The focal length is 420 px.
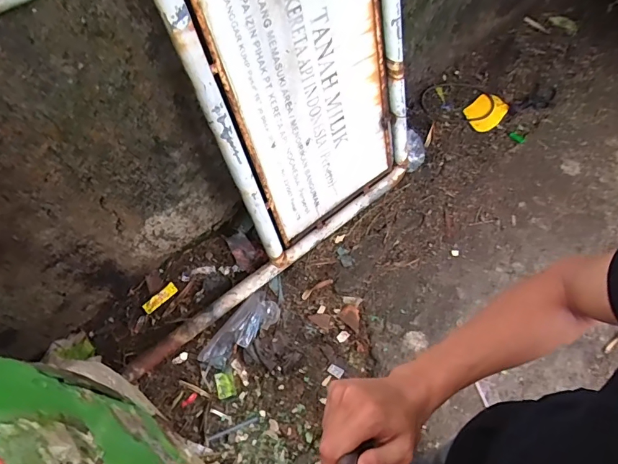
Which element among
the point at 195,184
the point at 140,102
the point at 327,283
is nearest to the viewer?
the point at 140,102

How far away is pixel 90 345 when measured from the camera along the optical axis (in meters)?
1.380

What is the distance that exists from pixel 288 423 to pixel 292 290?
42.2 cm

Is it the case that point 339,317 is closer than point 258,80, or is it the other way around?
point 258,80

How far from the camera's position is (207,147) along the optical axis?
1252 millimetres

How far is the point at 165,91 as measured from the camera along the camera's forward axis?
1049mm

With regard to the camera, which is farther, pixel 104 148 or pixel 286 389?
pixel 286 389

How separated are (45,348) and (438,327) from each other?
126.9cm

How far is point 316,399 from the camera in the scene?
1.334 metres

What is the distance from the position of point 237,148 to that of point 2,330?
85.6 centimetres

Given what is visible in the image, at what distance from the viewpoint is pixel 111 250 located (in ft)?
4.193

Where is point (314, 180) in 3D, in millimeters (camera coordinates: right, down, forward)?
(18, -173, 1404)

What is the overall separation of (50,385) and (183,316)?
936mm

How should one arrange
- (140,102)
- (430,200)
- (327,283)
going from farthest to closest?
(430,200), (327,283), (140,102)

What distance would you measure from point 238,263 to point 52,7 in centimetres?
92.4

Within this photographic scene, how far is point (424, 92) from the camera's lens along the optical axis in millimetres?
1842

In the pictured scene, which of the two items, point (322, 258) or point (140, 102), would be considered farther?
point (322, 258)

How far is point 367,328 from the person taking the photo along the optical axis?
1409 millimetres

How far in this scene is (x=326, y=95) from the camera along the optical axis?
125.6 centimetres

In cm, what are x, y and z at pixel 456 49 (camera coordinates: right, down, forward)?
(65.2, -80.8, 186.0)

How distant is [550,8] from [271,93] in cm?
179.3

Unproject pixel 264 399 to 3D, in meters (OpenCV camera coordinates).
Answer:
(-0.141, 0.533, 1.337)

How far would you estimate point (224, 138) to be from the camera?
3.520ft
